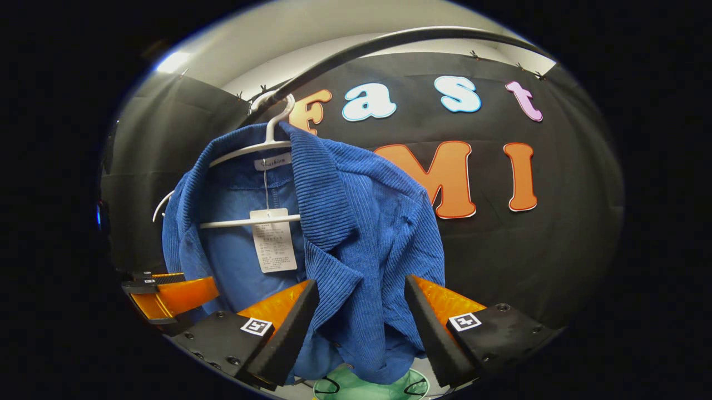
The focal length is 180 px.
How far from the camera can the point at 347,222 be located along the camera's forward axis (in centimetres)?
17.9

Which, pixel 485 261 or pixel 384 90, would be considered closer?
pixel 485 261

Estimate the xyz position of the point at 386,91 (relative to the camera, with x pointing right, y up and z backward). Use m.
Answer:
(0.125, 0.561, -0.633)

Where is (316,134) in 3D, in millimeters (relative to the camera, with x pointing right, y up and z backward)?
(-179, 346, -708)

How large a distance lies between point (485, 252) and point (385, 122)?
70.9 cm

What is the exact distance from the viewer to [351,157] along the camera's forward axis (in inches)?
8.10

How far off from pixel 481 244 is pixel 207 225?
782mm

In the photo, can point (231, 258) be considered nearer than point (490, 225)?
Yes

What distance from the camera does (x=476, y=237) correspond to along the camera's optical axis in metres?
0.554

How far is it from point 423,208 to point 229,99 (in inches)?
42.91

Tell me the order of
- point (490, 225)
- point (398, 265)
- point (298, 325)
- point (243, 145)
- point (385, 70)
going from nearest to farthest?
point (298, 325)
point (243, 145)
point (398, 265)
point (490, 225)
point (385, 70)

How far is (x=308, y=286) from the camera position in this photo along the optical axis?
0.414 ft

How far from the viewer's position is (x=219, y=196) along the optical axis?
18.6cm

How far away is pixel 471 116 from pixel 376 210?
2.227ft

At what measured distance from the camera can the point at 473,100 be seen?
1.698ft

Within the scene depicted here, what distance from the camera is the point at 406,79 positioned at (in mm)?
602

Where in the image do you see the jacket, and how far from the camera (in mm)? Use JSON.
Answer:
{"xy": [333, 245], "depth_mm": 177}

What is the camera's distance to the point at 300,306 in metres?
0.093
